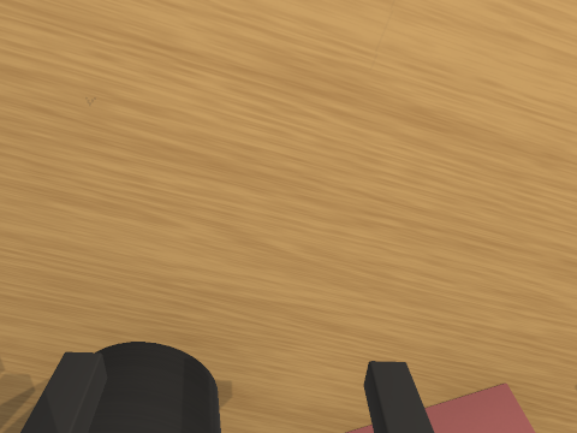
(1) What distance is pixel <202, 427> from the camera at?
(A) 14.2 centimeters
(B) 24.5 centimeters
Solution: A
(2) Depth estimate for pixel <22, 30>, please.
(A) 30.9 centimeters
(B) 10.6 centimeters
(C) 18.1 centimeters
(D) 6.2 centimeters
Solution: B
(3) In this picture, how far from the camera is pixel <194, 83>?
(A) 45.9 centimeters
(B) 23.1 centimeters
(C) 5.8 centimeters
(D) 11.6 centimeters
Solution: D
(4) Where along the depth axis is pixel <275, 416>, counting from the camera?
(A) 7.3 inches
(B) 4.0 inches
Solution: A
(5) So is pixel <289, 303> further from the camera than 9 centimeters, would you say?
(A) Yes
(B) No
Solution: A
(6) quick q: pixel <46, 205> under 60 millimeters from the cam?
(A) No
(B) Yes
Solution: A
